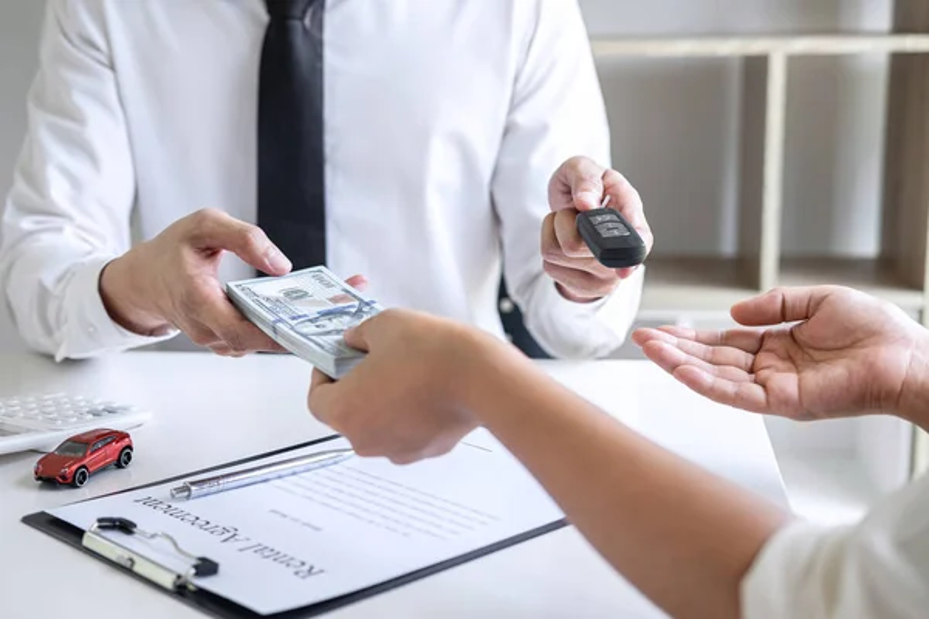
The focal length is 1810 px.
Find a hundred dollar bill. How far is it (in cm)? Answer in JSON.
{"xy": [307, 314], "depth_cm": 137.0}
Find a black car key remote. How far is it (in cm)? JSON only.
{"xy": [610, 237], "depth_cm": 145.8}
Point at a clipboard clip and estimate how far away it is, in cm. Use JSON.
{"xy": [144, 562], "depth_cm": 120.5}
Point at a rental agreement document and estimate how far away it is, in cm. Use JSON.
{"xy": [332, 523], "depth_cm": 127.5}
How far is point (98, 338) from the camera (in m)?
1.693
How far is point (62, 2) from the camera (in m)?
1.941
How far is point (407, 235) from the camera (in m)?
1.948
